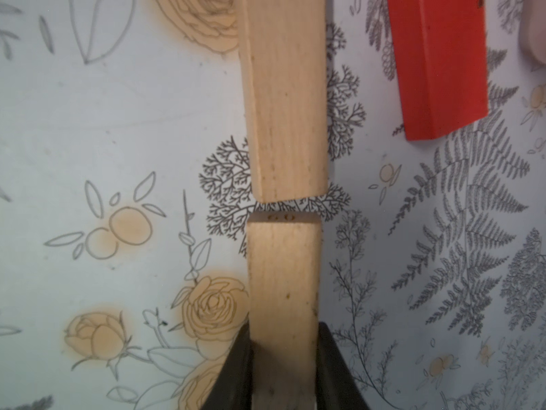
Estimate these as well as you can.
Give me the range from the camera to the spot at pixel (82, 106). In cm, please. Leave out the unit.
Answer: 7.2
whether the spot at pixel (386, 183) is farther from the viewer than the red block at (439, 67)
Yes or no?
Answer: yes
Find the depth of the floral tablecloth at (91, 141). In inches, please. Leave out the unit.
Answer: 2.9
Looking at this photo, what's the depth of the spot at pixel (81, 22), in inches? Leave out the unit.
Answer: 2.7
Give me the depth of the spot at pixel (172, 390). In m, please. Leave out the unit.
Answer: 0.097
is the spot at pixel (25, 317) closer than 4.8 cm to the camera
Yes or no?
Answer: no
